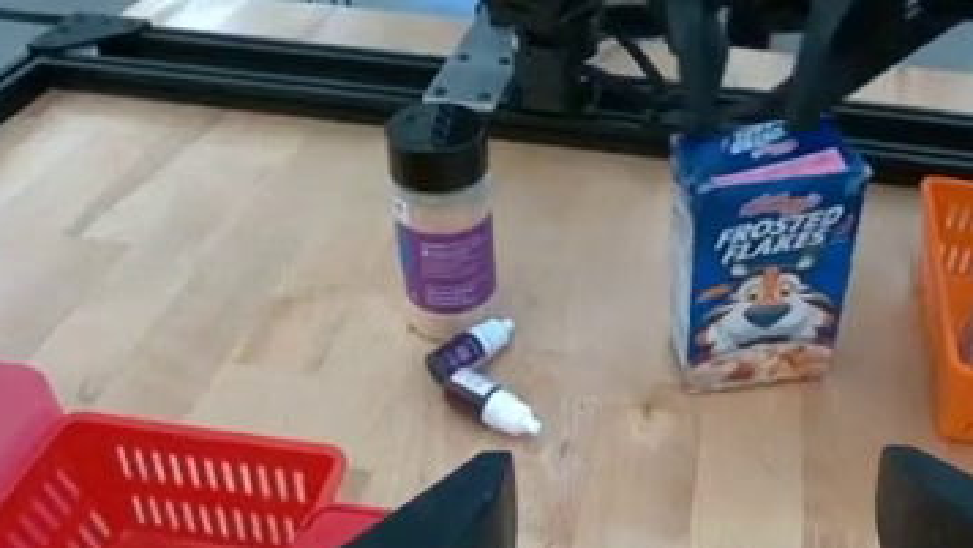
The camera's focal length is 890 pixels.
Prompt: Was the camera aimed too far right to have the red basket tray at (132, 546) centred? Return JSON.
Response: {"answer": "yes"}

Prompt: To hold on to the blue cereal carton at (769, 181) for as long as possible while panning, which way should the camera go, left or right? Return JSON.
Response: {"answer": "right"}

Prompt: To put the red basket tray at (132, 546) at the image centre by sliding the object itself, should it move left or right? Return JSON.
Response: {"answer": "right"}

